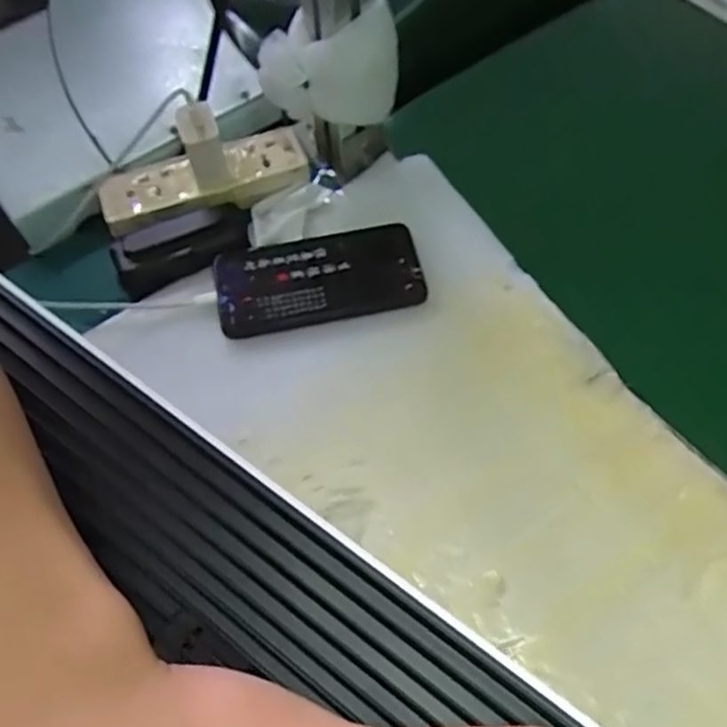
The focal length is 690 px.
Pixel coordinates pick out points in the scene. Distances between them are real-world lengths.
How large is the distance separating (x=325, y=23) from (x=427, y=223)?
6.42 inches

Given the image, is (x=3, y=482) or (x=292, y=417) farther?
(x=292, y=417)

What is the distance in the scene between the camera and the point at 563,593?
42.2 cm

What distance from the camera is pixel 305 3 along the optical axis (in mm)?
450

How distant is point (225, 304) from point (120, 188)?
0.519ft

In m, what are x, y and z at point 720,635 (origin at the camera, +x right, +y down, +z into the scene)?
(0.207, 0.158, 0.402)

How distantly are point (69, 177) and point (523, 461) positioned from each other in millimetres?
530

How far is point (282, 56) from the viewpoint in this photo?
0.52 metres

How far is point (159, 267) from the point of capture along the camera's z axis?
0.55m

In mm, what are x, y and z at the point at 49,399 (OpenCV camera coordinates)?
(-118, 13, 259)

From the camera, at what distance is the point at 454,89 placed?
0.68 m

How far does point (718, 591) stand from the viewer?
415 millimetres

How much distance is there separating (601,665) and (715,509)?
0.12 m

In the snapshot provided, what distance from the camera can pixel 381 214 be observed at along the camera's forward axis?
1.856ft

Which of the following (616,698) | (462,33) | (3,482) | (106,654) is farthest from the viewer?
(462,33)

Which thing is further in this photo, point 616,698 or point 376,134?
point 376,134

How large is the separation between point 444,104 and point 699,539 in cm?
44.7

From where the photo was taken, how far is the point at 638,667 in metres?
0.40

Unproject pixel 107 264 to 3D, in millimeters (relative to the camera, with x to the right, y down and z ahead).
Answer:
(-211, -82, 571)

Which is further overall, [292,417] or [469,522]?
[292,417]

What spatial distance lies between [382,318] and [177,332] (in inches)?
6.14

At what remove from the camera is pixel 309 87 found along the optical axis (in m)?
0.52

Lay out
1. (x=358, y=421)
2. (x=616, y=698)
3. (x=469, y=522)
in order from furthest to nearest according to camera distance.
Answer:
(x=358, y=421) → (x=469, y=522) → (x=616, y=698)
